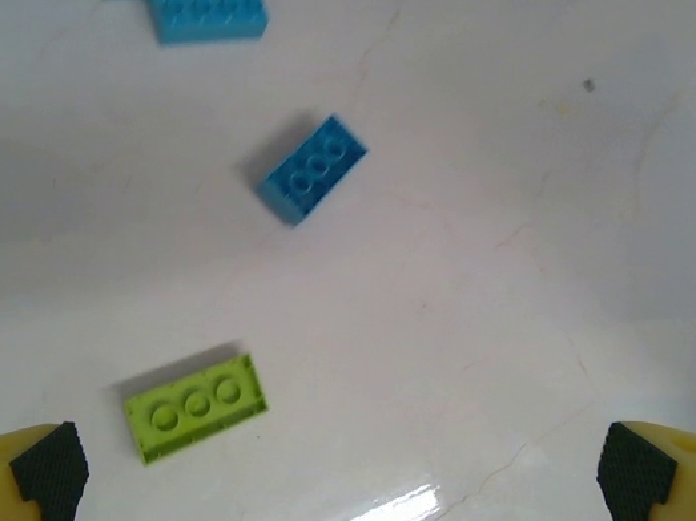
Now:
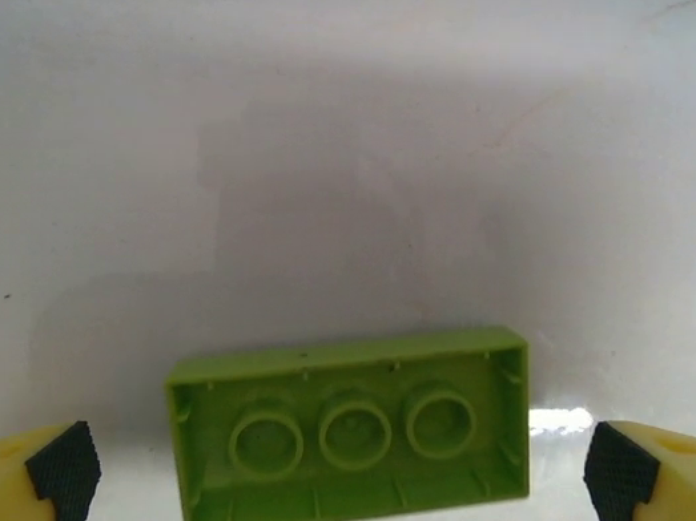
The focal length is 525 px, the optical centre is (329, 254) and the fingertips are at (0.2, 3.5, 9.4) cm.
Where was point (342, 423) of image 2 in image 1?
[192, 402]
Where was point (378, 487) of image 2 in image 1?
[213, 425]
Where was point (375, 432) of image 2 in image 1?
[206, 402]
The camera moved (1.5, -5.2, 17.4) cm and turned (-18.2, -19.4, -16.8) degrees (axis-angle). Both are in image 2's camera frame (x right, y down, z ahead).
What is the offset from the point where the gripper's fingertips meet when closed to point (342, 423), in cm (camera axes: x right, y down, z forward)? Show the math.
Same point in image 1: (192, 402)
Lens distortion: small
Without the rotation = (192, 402) rotated by (18.2, 19.4, 16.8) degrees = (363, 213)
Parallax in y = 213 - 423 = -210 px
Pixels from centre = 213 - 254 = -41 px
Depth = (focal length * move down - pixels from centre * move ahead) / parallax = (525 * (-5.2) - (-41) * 17.4) / (-210) = (-2730 - (-713.4)) / (-210) = -2016.6 / (-210) = 9.6 cm
Right of the camera = (x - centre x) * depth / focal length = (342 - 329) * 9.6 / 525 = 0.2 cm
Down from the camera = (y - centre y) * depth / focal length = (423 - 254) * 9.6 / 525 = 3.1 cm
From the fingertips = (right, down, depth) - fingertips = (0.2, 3.1, 9.6) - (0.2, 3.5, 9.4) = (0.0, -0.4, 0.2) cm
Between the fingers? yes
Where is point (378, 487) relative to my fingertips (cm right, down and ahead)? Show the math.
Same point in image 1: (213, 425)
Lens distortion: small
Without the rotation = (213, 425) rotated by (18.2, 19.4, 16.8) degrees = (375, 239)
Parallax in y = 239 - 487 = -248 px
Pixels from centre = 239 - 254 = -15 px
Depth = (focal length * move down - pixels from centre * move ahead) / parallax = (525 * (-5.2) - (-15) * 17.4) / (-248) = (-2730 - (-261)) / (-248) = -2469 / (-248) = 10.0 cm
Right of the camera = (x - centre x) * depth / focal length = (378 - 329) * 10.0 / 525 = 0.9 cm
Down from the camera = (y - centre y) * depth / focal length = (487 - 254) * 10.0 / 525 = 4.4 cm
From the fingertips = (right, down, depth) - fingertips = (0.9, 4.4, 10.0) - (0.2, 3.5, 9.4) = (0.7, 0.9, 0.6) cm
Between the fingers? maybe
